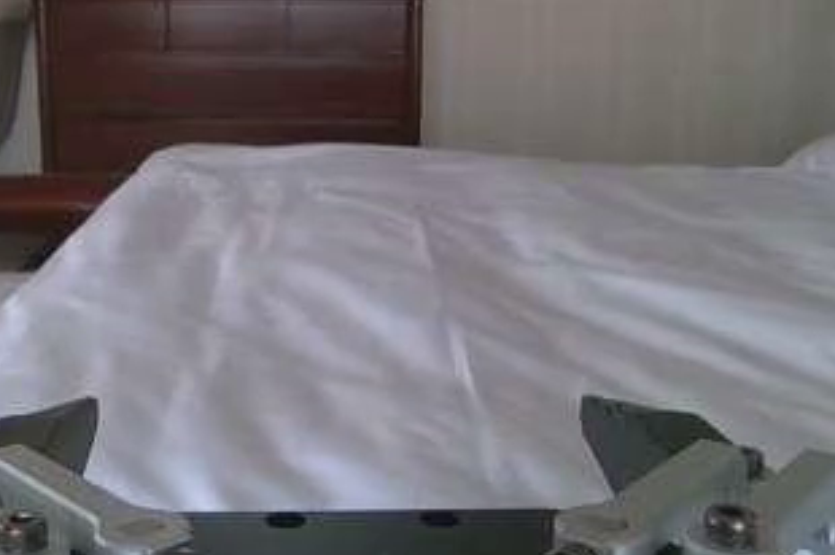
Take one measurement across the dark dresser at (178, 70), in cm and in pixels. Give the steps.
Physical span ≈ 110.9 cm
Endpoints: (41, 76), (418, 61)
Span in pixels = √((418 - 41)² + (76 - 61)²) = 377 px
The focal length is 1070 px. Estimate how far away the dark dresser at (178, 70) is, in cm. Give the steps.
Depth = focal length × physical span / span in pixels = 1070 × 110.9 / 377 = 314.8 cm
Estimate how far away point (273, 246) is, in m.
1.133
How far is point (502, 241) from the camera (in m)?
1.156
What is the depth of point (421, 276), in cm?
100.8
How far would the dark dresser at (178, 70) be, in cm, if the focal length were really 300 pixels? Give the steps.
Depth = focal length × physical span / span in pixels = 300 × 110.9 / 377 = 88.2 cm
